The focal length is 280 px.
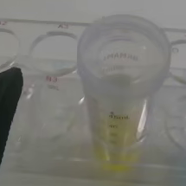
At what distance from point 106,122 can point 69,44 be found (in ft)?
0.49

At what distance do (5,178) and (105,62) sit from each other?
0.438 feet

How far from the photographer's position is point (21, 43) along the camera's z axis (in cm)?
25.3

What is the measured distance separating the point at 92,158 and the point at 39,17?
0.493 feet

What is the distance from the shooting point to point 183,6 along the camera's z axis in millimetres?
273

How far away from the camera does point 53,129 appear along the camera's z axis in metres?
0.20

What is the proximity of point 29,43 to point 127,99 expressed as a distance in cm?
17.9

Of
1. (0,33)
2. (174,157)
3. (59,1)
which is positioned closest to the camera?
(174,157)

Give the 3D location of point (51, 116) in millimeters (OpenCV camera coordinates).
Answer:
(-30, 17, 207)

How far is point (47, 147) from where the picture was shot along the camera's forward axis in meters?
0.20

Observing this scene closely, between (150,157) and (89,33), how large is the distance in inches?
4.81

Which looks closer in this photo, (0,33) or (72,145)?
(72,145)

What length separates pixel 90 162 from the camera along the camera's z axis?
19.4cm

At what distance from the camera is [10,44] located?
9.97 inches

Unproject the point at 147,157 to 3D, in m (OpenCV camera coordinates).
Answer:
(0.038, 0.044, 0.193)

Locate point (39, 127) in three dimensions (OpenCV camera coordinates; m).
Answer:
(-0.039, 0.025, 0.205)

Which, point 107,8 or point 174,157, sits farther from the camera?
point 107,8

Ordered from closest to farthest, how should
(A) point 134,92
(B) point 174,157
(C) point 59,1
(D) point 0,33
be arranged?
(A) point 134,92 → (B) point 174,157 → (D) point 0,33 → (C) point 59,1

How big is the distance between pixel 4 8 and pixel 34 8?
2.9 cm

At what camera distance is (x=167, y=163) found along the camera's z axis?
191mm

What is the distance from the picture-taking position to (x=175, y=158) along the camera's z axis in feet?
0.63

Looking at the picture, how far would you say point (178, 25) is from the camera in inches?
10.27
